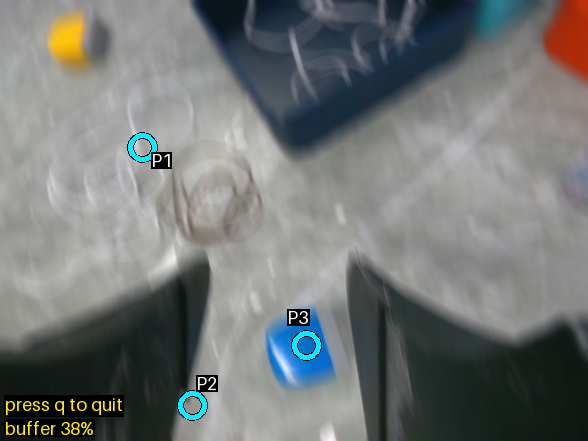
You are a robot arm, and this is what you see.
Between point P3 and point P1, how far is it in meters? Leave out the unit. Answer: 0.233
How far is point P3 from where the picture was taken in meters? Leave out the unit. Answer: 0.270
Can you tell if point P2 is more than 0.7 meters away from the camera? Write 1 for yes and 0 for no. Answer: 0
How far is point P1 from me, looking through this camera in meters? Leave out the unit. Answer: 0.366
